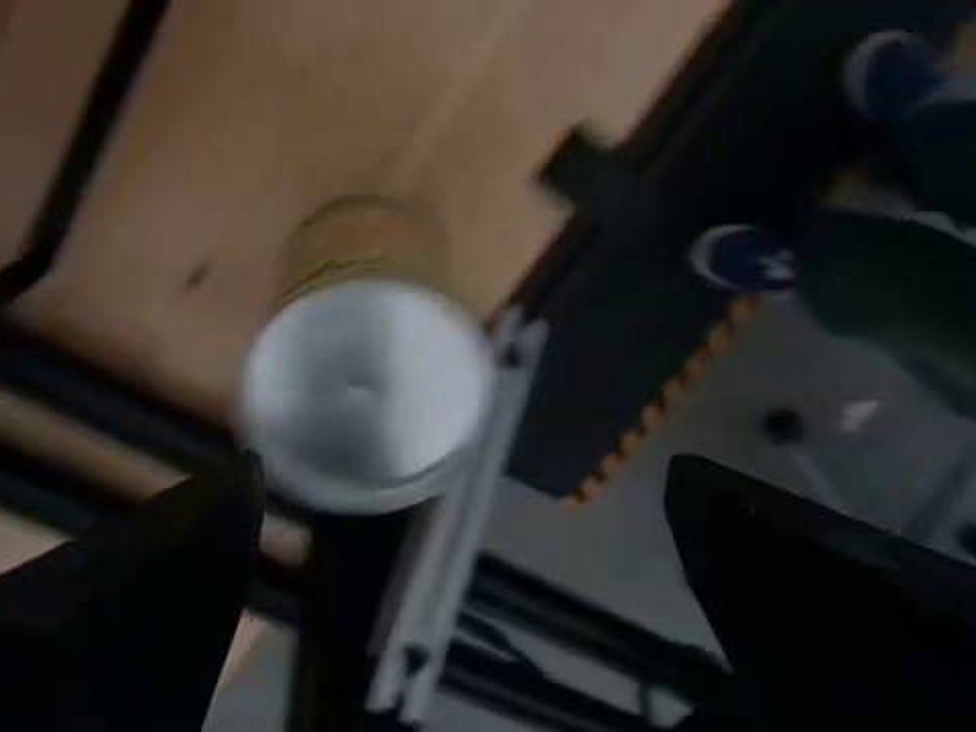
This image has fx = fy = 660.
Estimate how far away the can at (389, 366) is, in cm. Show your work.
Real span: about 6.3 cm
Edges: (267, 324), (488, 400)
Span in pixels = sqrt((488 - 267)^2 + (400 - 324)^2) = 234 px
Depth = focal length * real span / span in pixels = 660 * 6.3 / 234 = 17.8 cm
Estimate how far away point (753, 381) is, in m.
1.219
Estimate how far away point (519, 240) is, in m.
0.261
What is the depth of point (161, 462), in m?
0.266
